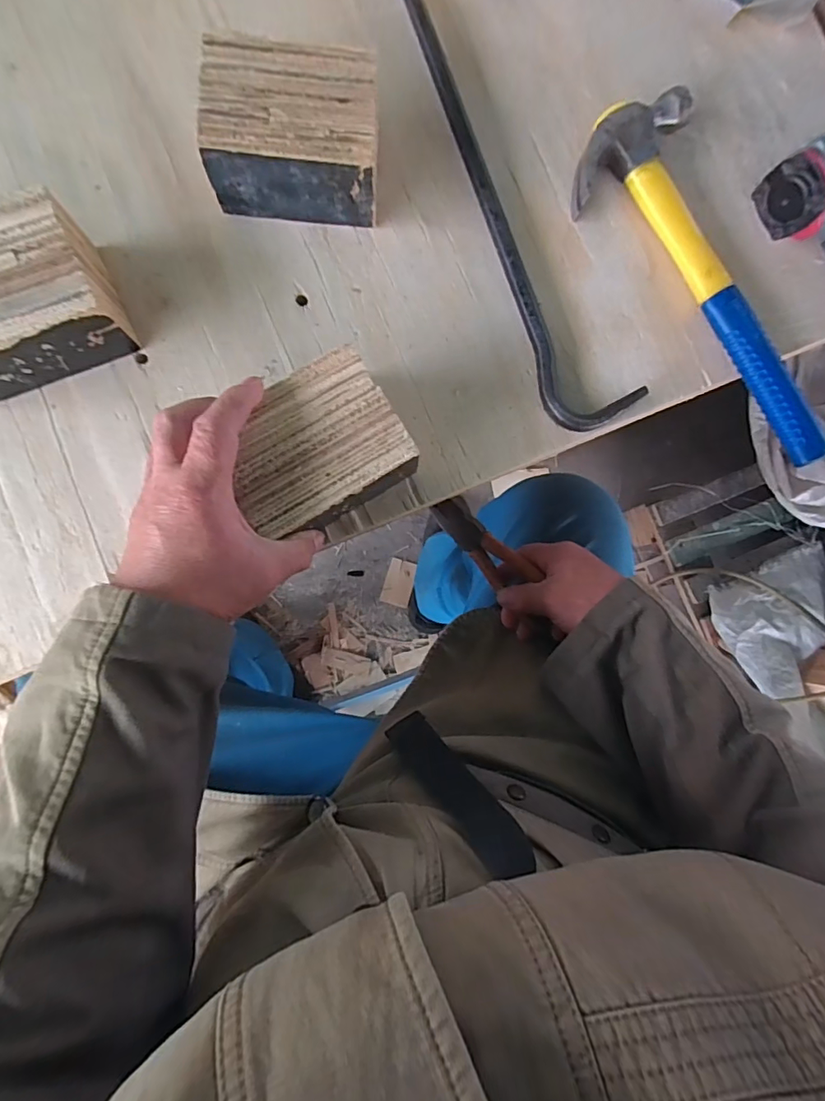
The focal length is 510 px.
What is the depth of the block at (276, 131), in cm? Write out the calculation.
Endpoints: (286, 42), (286, 221)
Real size ≈ 13.4 cm
Size in the image = 221 - 42 = 179 px
Depth = focal length * real size / size in the image = 510 * 13.4 / 179 = 38.2 cm
